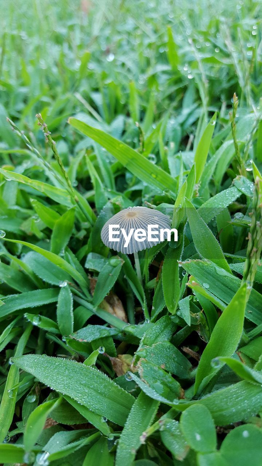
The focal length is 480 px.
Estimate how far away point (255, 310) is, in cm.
14.0
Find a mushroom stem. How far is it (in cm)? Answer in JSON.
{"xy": [138, 267], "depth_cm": 15.6}
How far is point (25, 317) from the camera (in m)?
0.162
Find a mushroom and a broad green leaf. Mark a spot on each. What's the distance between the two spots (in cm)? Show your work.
Mushroom: at (135, 231), depth ≈ 13.8 cm
Broad green leaf: at (79, 384), depth ≈ 13.3 cm
Gap across the image ≈ 4.5 cm
Depth gap = 13.8 − 13.3 = 0.5 cm
Distance = √(gap across the image² + depth gap²) = √(4.5² + 0.5²) = 4.5 cm
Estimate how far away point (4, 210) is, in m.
0.187
